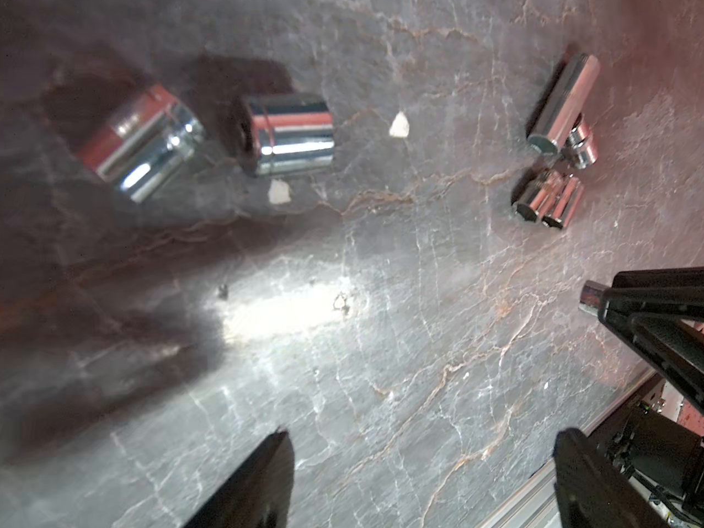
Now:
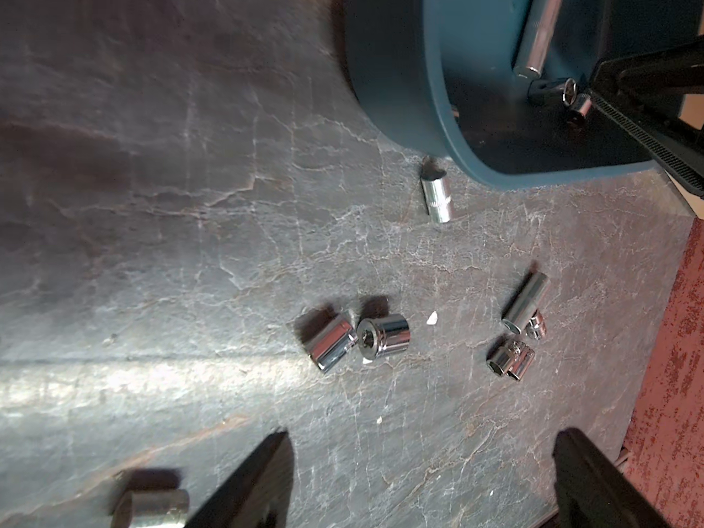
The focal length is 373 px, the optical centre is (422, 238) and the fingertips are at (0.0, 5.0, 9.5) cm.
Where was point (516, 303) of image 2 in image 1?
[547, 108]
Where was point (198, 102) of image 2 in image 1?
out of view
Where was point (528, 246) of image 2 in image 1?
[555, 10]
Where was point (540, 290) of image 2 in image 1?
[579, 79]
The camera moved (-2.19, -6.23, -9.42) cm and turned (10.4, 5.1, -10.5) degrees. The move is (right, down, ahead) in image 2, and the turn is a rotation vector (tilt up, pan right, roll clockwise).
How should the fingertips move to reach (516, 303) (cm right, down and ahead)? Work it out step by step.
Same point in image 1: (547, 108)
Lens distortion: small, but non-square pixels can throw off triangulation
Depth ≈ 28.7 cm
Right of the camera ≈ 7.2 cm
Down from the camera ≈ 4.7 cm
From the fingertips = (right, down, depth) − fingertips = (7.2, 4.7, 28.7) − (0.0, 5.0, 9.5) = (7.2, -0.3, 19.2) cm
Would closing now pinch that exact spot? no
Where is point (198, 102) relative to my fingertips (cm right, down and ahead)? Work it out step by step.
Same point in image 1: out of view, so can't triangulate
Depth ≈ 12.4 cm
Right of the camera ≈ -7.5 cm
Down from the camera ≈ -4.2 cm
From the fingertips = (right, down, depth) − fingertips = (-7.5, -4.2, 12.4) − (0.0, 5.0, 9.5) = (-7.5, -9.2, 2.9) cm
Would closing now pinch that exact spot? no
